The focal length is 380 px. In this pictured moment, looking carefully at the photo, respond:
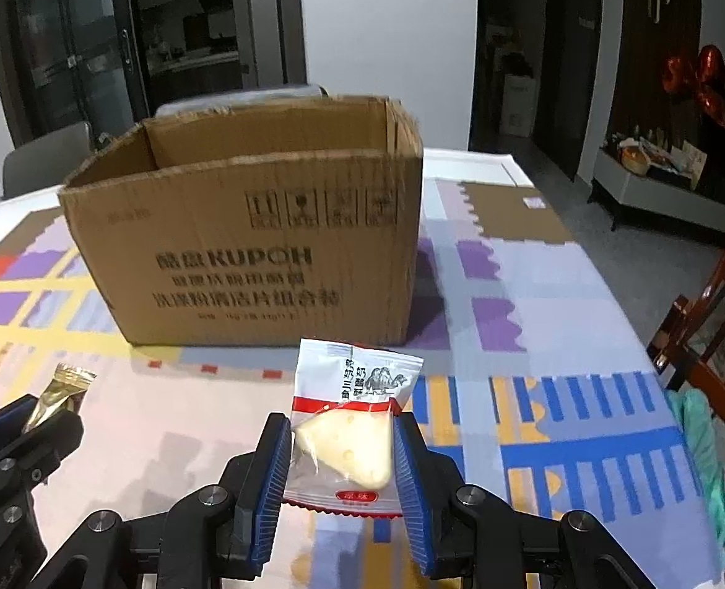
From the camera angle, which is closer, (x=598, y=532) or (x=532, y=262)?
(x=598, y=532)

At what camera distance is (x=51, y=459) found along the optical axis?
0.323 feet

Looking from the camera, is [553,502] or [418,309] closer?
[553,502]

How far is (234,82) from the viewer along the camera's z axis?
2.837 m

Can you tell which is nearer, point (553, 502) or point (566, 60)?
point (553, 502)

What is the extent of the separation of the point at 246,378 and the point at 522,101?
351.8 cm

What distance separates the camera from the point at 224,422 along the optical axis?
0.763 ft

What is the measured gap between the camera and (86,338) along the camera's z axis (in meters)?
0.288

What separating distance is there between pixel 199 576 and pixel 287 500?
2.37 inches

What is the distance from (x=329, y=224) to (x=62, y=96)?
195.9 centimetres

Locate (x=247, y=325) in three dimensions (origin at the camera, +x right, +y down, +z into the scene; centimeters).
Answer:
(-8.2, 2.2, 26.2)

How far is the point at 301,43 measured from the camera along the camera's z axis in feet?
3.609

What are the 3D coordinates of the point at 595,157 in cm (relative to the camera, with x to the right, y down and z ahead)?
(152.9, -92.0, 205.6)

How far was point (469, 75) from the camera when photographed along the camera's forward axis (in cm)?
115.5

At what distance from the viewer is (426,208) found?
45.3 cm

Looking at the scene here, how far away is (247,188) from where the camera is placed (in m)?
0.190

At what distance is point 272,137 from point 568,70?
304.1cm
